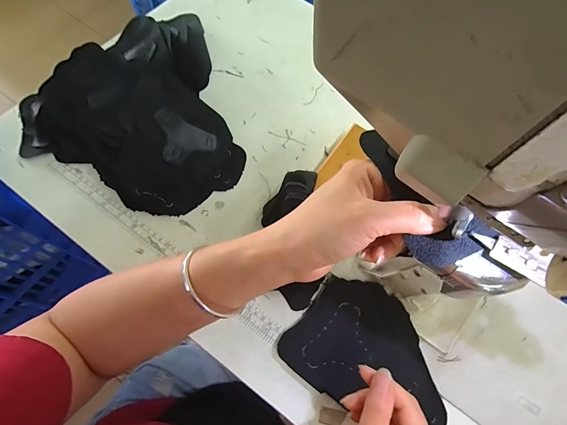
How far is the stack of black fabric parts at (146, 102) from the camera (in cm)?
43.4
